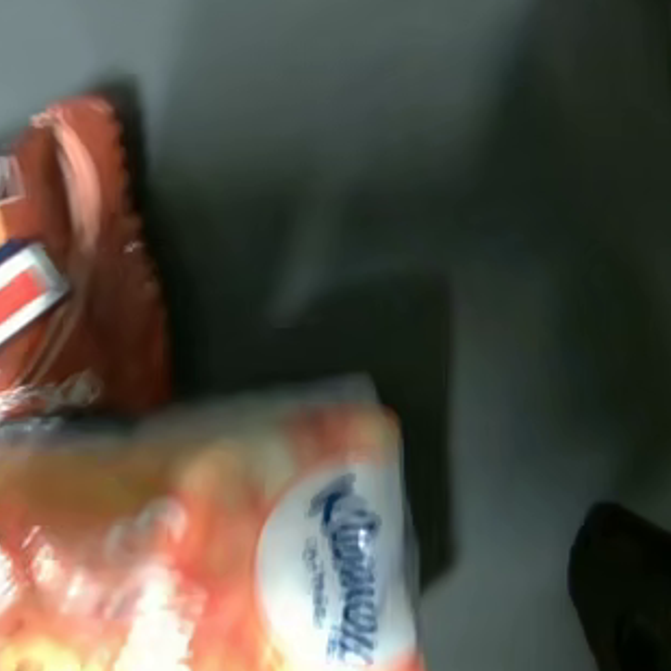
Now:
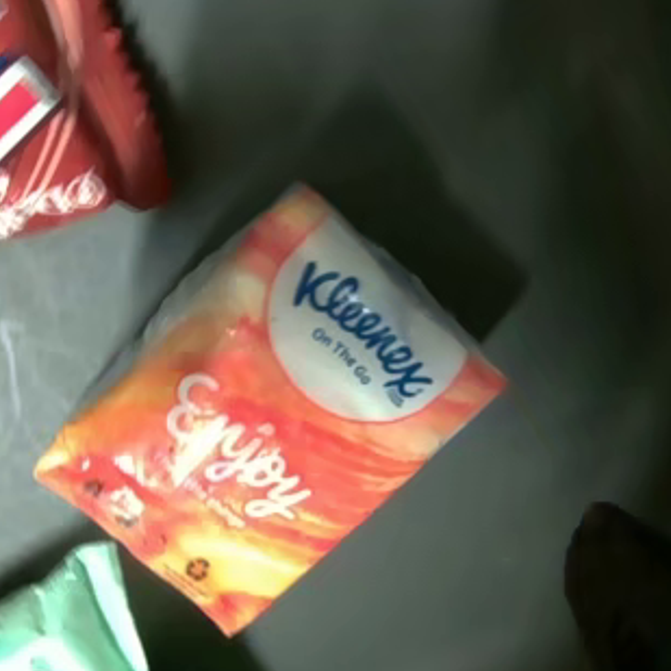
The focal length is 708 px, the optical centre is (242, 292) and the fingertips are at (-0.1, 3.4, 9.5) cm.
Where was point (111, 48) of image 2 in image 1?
[129, 236]
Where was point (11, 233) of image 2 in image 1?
out of view
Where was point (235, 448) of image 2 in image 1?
out of view
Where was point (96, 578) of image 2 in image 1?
out of view
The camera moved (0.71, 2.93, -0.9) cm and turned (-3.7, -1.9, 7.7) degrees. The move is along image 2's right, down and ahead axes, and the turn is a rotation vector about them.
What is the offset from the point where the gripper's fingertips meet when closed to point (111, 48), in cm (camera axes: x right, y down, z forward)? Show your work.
Match in image 1: (129, 236)
Lens distortion: small
Corrected for the turn = (129, 236) rotated by (3.7, 1.9, -7.7) degrees = (143, 204)
Shift in y = 204 - 48 = 156 px
Pixels from centre = 204 - 292 = -88 px
Depth = (focal length * move down - pixels from centre * move ahead) / shift = (708 * 2.93 - (-88) * (-0.9)) / 156 = (2074.44 - 79.2) / 156 = 1995.24 / 156 = 12.8 cm
Right of the camera = (x - centre x) * depth / focal length = (111 - 242) * 12.8 / 708 = -2.4 cm
Down from the camera = (y - centre y) * depth / focal length = (48 - 292) * 12.8 / 708 = -4.4 cm
Offset = (right, down, depth) - fingertips = (-2.4, -4.4, 12.8) - (-0.1, 3.4, 9.5) = (-2.3, -7.8, 3.3) cm
Would closing now pinch that exact spot? no
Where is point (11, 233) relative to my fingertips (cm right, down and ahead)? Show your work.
Match in image 1: out of view, so can't triangulate
Depth by eye: about 12.9 cm
Right of the camera = (x - centre x) * depth / focal length = (11 - 242) * 12.9 / 708 = -4.2 cm
Down from the camera = (y - centre y) * depth / focal length = (233 - 292) * 12.9 / 708 = -1.1 cm
Offset = (right, down, depth) - fingertips = (-4.2, -1.1, 12.9) - (-0.1, 3.4, 9.5) = (-4.1, -4.5, 3.4) cm
Would closing now pinch that exact spot? no
